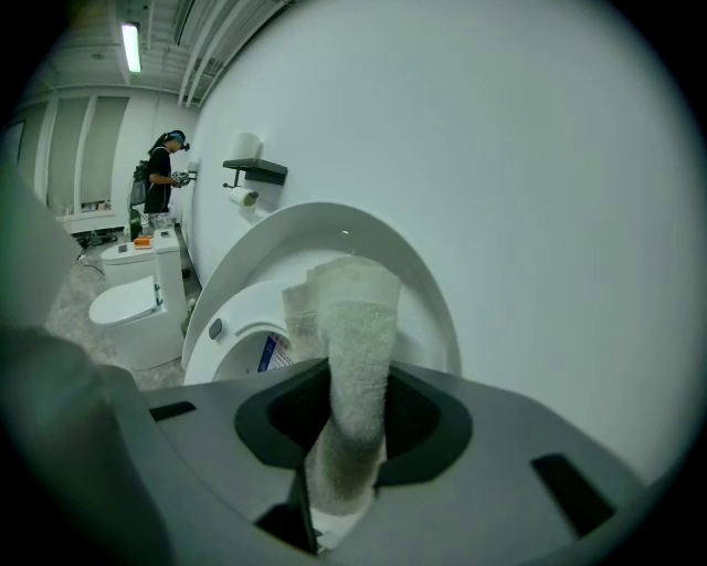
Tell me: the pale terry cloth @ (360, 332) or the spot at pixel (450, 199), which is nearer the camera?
It looks like the pale terry cloth @ (360, 332) is nearer.
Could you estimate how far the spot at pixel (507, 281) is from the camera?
Looks like 7.3in.
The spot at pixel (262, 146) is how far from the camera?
16.7in.
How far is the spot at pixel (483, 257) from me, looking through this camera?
Depth: 7.8in.
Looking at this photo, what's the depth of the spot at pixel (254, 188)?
It's roughly 18.5in from the lens.
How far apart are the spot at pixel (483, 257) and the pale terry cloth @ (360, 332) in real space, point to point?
About 8.5in, straight-line.
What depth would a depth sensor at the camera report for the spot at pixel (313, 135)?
Close to 12.2in.
